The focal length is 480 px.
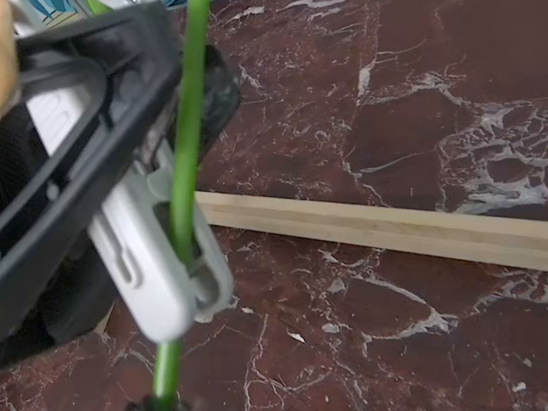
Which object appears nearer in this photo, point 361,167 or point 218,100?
point 218,100

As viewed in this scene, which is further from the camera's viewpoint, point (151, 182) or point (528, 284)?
point (528, 284)

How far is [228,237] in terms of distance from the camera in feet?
1.608

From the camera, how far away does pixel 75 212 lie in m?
0.082

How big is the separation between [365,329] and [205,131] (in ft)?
1.055

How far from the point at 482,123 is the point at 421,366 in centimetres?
18.8

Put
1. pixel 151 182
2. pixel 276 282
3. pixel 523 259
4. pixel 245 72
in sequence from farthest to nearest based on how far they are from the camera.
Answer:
1. pixel 245 72
2. pixel 276 282
3. pixel 523 259
4. pixel 151 182

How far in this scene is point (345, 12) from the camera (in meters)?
0.570

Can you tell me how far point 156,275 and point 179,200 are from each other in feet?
0.051

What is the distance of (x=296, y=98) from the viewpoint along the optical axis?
0.540 metres

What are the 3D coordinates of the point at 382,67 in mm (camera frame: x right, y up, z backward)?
(101, 130, -511)

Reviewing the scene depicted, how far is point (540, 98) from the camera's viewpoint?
43.5 cm

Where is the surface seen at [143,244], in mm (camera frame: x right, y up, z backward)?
(-24, -7, -87)

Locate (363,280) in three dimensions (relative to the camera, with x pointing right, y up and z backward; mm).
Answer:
(64, -53, -420)

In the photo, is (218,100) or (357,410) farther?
(357,410)

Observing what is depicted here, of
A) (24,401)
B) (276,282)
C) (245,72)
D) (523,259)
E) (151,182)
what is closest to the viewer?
(151,182)

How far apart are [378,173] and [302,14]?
0.243 meters

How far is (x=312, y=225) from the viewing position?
0.422m

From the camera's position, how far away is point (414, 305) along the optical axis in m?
0.398

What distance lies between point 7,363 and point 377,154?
0.400 metres

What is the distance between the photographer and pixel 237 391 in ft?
1.362

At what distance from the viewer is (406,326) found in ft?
1.289
